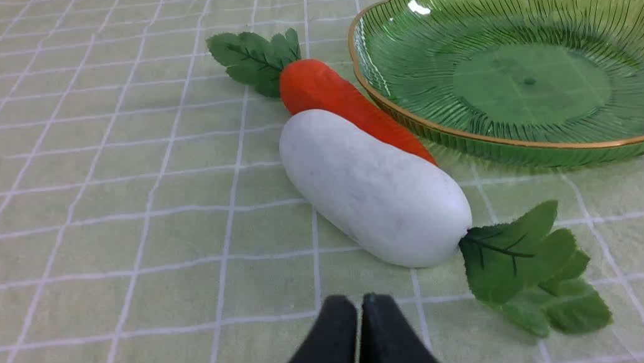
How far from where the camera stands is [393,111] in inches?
12.79

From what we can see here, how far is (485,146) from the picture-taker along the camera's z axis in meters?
0.294

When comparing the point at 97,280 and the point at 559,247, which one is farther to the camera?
the point at 97,280

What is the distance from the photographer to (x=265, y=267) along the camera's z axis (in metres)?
0.292

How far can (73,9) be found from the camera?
58.5cm

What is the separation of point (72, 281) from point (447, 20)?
1.052 ft

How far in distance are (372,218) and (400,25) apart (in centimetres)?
21.6

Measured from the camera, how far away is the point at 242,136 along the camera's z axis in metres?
0.385

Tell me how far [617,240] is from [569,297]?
0.163ft

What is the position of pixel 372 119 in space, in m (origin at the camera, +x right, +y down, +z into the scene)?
(0.030, -0.036, 0.332)

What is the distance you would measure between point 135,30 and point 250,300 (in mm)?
350

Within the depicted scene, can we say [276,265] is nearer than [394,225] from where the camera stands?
No

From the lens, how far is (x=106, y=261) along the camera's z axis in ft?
1.014

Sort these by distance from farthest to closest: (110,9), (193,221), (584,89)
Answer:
(110,9)
(584,89)
(193,221)

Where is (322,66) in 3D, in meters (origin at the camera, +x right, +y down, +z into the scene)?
(0.000, -0.075, 0.368)

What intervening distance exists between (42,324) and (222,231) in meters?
0.098

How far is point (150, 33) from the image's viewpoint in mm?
523

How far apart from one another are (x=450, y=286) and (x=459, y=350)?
35mm

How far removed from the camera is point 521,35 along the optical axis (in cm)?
43.4

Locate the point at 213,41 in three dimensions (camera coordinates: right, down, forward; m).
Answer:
(-0.077, -0.099, 0.407)

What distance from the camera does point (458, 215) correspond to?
249mm

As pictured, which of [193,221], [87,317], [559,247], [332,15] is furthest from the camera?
[332,15]

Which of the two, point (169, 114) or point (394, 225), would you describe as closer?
point (394, 225)
